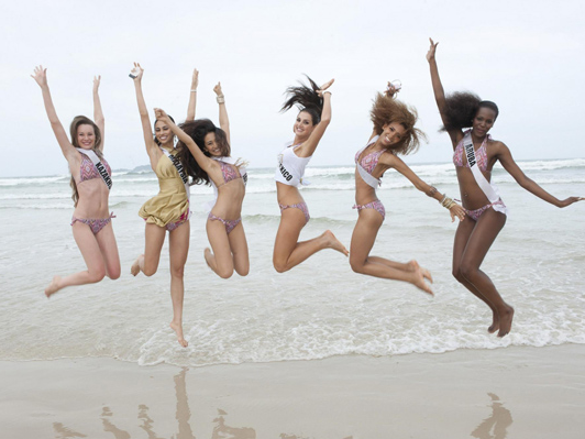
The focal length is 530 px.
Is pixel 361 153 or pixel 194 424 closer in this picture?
pixel 194 424

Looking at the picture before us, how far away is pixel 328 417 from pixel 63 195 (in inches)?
1279

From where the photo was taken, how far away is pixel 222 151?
6590mm

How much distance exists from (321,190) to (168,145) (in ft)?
76.6

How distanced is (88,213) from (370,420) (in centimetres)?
420

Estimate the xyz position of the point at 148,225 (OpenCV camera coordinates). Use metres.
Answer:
(-1.84, 0.07, 6.73)

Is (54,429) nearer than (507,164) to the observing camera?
Yes

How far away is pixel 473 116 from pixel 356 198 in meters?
1.66

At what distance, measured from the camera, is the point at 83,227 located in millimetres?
6635

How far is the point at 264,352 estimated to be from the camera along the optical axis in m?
6.82

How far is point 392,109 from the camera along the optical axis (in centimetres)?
609

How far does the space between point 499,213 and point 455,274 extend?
88 cm

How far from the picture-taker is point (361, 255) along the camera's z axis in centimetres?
638

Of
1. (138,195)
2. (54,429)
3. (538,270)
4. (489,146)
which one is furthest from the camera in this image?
(138,195)

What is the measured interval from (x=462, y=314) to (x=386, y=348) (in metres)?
1.86

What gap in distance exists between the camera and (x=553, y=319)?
7670 millimetres

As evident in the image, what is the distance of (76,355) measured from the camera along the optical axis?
6.79m

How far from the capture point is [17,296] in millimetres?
9215

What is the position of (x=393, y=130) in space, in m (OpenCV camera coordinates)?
(1.15, -1.02, 6.06)

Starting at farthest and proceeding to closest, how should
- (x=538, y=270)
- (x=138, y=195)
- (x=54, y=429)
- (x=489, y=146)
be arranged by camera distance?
(x=138, y=195), (x=538, y=270), (x=489, y=146), (x=54, y=429)

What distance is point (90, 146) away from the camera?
6703 mm

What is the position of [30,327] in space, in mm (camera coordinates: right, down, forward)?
(-3872, 1591, 7733)

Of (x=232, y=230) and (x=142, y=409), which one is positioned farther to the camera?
(x=232, y=230)
